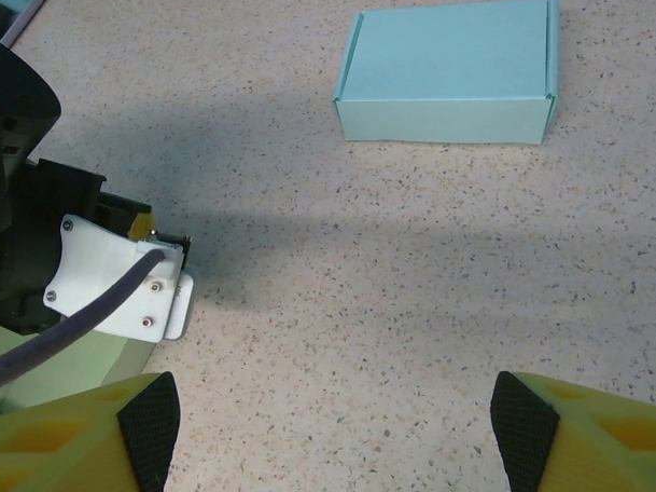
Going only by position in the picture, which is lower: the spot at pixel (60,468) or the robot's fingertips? the spot at pixel (60,468)
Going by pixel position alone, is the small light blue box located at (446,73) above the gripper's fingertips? yes
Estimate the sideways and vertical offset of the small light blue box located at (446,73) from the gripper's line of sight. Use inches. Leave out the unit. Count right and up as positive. (3.2, 1.7)
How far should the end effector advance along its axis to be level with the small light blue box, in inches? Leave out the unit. 10.0
